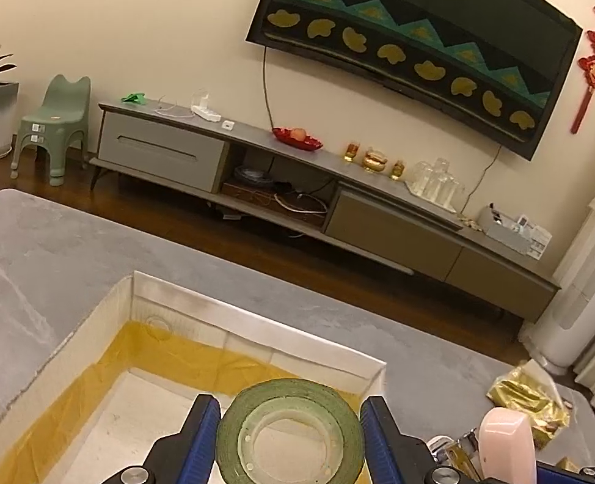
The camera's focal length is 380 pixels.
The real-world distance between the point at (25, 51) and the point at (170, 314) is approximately 2394 millimetres.
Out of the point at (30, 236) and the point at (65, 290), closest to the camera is the point at (65, 290).
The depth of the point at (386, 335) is 545 millimetres.
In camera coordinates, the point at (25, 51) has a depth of 1620 millimetres.
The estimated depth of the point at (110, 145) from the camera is 1533 millimetres.
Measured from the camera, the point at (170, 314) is 290 millimetres away.
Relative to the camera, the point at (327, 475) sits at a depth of 97 millimetres.
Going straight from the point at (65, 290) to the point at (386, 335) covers 456 millimetres.
